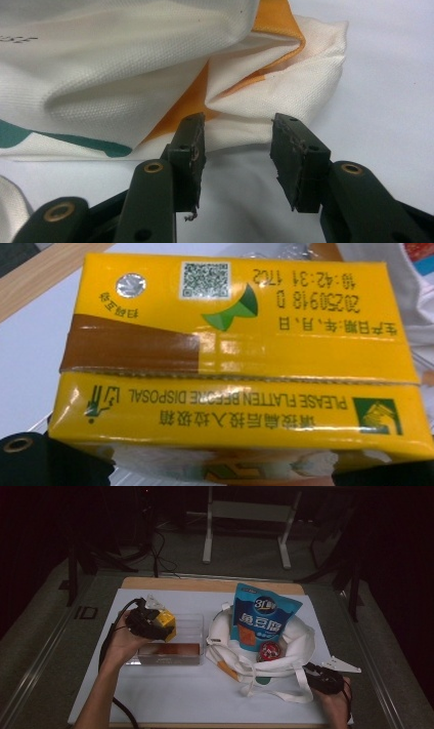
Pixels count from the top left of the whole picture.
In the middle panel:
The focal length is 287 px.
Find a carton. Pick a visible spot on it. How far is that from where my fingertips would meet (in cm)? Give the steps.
Where the fingertips would meet: pixel (210, 396), depth: about 11.4 cm
Carton: pixel (237, 363), depth: about 6.7 cm
Ahead = object depth - fingertip depth = 6.7 - 11.4 = -4.7 cm
Right of the fingertips: about 0.2 cm
Down from the fingertips: about -1.1 cm
Distance = sqrt(ahead^2 + right^2 + down^2) = sqrt((-4.7)^2 + 0.2^2 + (-1.1)^2) = 4.8 cm
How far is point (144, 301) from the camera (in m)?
0.073
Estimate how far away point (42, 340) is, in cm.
29.8
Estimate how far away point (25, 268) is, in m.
0.376
